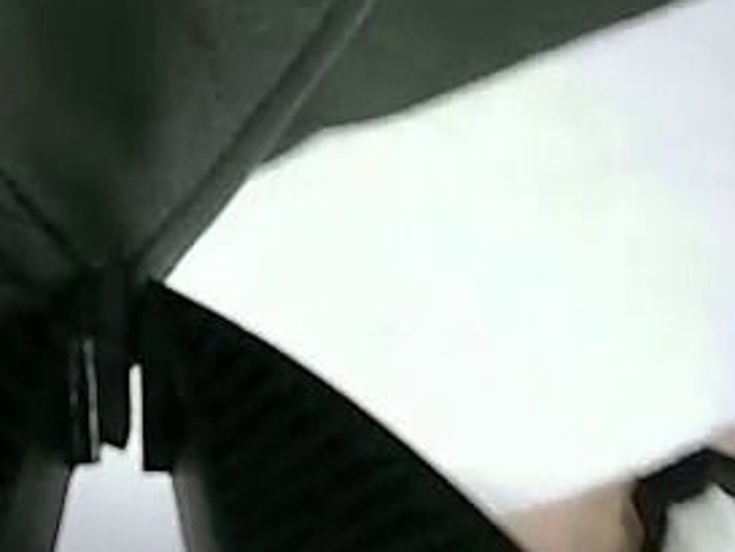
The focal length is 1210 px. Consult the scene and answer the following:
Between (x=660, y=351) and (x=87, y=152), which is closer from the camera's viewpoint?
(x=87, y=152)

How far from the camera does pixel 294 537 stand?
0.316ft

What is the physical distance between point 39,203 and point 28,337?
0.047 metres

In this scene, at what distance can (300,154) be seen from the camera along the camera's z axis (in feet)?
0.604

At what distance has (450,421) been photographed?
0.725 feet

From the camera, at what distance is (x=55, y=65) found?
0.521 feet

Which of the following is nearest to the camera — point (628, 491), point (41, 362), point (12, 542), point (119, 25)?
point (12, 542)

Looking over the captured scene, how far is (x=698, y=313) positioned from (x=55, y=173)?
11.3 cm

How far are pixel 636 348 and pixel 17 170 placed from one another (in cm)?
11.2

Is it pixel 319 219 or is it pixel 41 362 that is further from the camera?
pixel 319 219

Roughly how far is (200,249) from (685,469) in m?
0.104

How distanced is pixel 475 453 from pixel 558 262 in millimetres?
42

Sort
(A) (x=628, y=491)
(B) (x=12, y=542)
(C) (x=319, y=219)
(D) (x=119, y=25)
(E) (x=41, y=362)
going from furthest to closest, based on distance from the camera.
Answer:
(A) (x=628, y=491), (C) (x=319, y=219), (D) (x=119, y=25), (E) (x=41, y=362), (B) (x=12, y=542)

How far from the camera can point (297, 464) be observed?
0.343 feet

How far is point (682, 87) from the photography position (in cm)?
19.0

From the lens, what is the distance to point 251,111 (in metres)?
0.162

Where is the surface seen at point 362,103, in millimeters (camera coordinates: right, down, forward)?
(-1, -25, 174)

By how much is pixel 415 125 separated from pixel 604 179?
3.2 cm

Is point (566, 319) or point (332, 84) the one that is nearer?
point (332, 84)

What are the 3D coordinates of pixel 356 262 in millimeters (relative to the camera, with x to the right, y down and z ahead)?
(-2, -2, 198)

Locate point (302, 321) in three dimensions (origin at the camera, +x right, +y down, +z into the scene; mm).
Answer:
(-11, 8, 203)

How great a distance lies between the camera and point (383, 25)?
0.547 ft

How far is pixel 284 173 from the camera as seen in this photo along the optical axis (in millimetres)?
185
